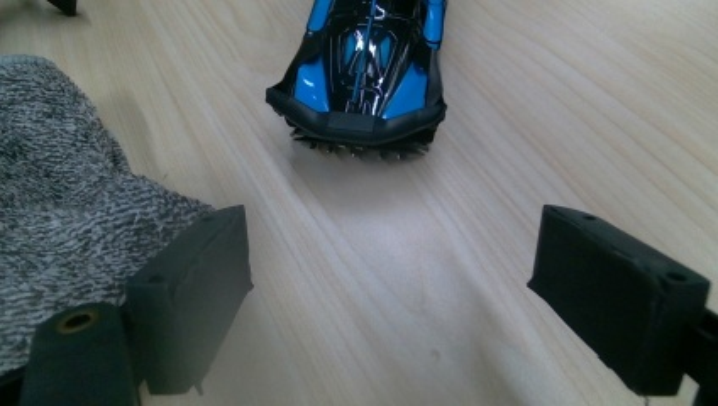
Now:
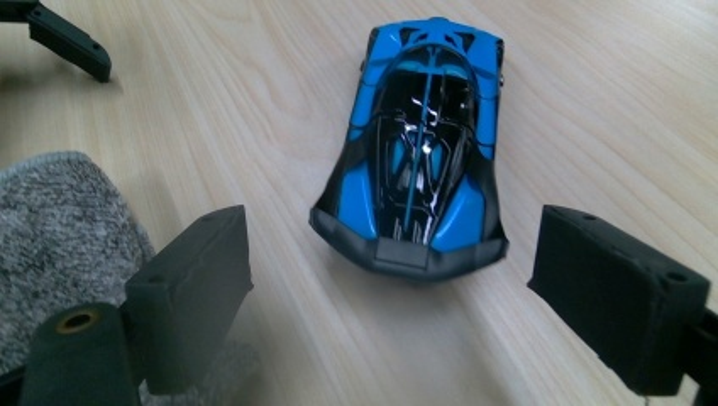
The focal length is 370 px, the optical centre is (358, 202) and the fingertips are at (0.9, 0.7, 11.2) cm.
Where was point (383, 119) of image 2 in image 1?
[336, 17]
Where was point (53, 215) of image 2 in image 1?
[22, 112]
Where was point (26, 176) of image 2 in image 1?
out of view
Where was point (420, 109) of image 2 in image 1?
[369, 6]
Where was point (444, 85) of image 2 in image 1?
out of view
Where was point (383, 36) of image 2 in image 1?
out of view
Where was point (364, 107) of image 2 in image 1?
[321, 13]
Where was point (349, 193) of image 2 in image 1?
[304, 79]
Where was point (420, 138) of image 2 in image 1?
[369, 30]
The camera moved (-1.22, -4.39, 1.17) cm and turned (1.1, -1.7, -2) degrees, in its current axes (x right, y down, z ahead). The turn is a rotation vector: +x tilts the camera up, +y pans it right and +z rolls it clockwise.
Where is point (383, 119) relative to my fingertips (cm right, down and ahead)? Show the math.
In image 1: (336, 17)
Lens distortion: small
Corrected for the turn = (336, 17) rotated by (-1.1, 1.7, 2) degrees = (353, 26)
Parallax in y = 26 − 119 = -93 px
Pixels from centre = 26 − 202 = -176 px
Depth = (focal length × move down − pixels from centre × move ahead) / parallax = (370 × (-4.39) − (-176) × 1.17) / (-93) = (-1624.3 − (-205.92)) / (-93) = -1418.38 / (-93) = 15.3 cm
Right of the camera = (x − centre x) × depth / focal length = (383 − 358) × 15.3 / 370 = 1.0 cm
Down from the camera = (y − centre y) × depth / focal length = (119 − 202) × 15.3 / 370 = -3.4 cm
From the fingertips = (right, down, depth) − fingertips = (1.0, -3.4, 15.3) − (0.9, 0.7, 11.2) = (0.1, -4.1, 4.1) cm
If I closed now, would that point be between the fingertips? no
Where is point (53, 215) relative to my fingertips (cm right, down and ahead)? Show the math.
In image 1: (22, 112)
Lens distortion: small
Corrected for the turn = (22, 112) rotated by (-1.1, 1.7, 2) degrees = (46, 111)
Parallax in y = 111 − 215 = -104 px
Pixels from centre = 111 − 202 = -91 px
Depth = (focal length × move down − pixels from centre × move ahead) / parallax = (370 × (-4.39) − (-91) × 1.17) / (-104) = (-1624.3 − (-106.47)) / (-104) = -1517.83 / (-104) = 14.6 cm
Right of the camera = (x − centre x) × depth / focal length = (53 − 358) × 14.6 / 370 = -12.0 cm
Down from the camera = (y − centre y) × depth / focal length = (215 − 202) × 14.6 / 370 = 0.5 cm
From the fingertips = (right, down, depth) − fingertips = (-12.0, 0.5, 14.6) − (0.9, 0.7, 11.2) = (-12.9, -0.2, 3.4) cm
If I closed now, would that point be between the fingertips? no
